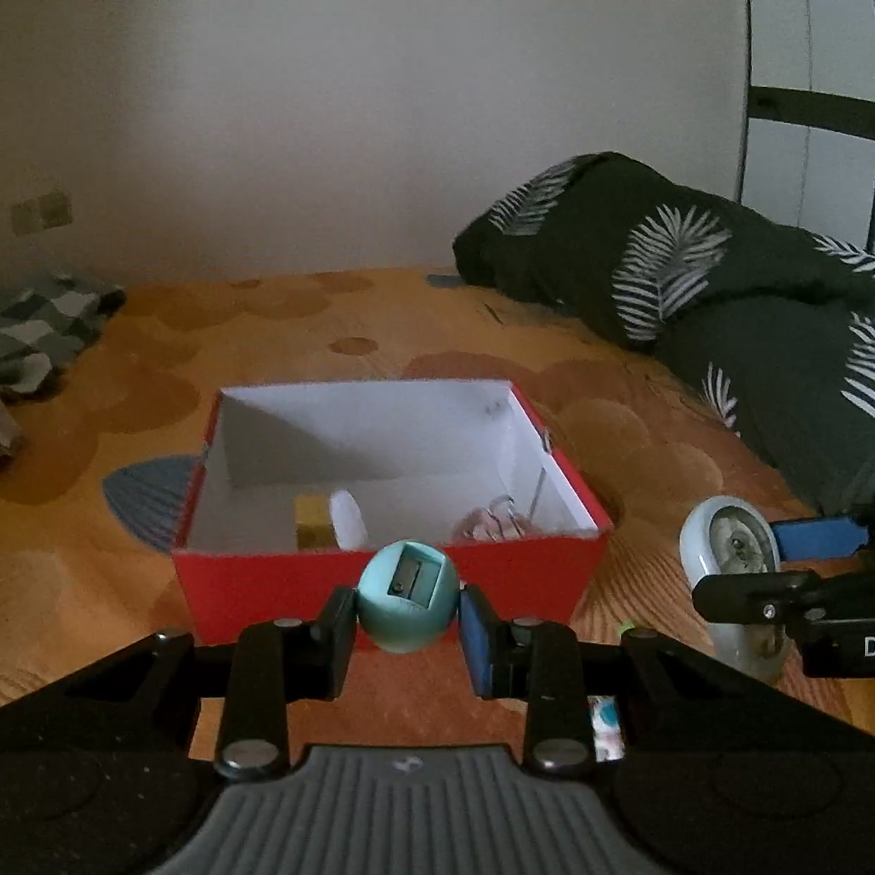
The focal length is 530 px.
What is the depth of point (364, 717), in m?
0.313
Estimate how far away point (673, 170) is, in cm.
123.5
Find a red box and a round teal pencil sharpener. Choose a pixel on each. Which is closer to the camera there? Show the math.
Red box: pixel (421, 451), depth ≈ 52.1 cm
Round teal pencil sharpener: pixel (410, 585), depth ≈ 14.8 cm
Compare the depths: 14.8 < 52.1
Answer: round teal pencil sharpener
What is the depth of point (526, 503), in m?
0.472
